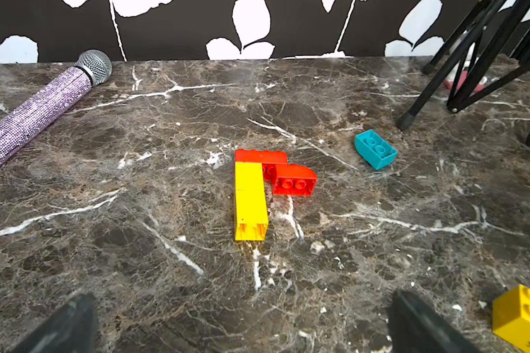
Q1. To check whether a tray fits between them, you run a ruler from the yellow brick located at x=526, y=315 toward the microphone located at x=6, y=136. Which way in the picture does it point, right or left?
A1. Left

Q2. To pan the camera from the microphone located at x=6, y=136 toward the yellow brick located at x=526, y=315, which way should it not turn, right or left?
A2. Left

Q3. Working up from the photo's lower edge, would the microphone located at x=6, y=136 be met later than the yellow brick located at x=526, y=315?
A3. Yes

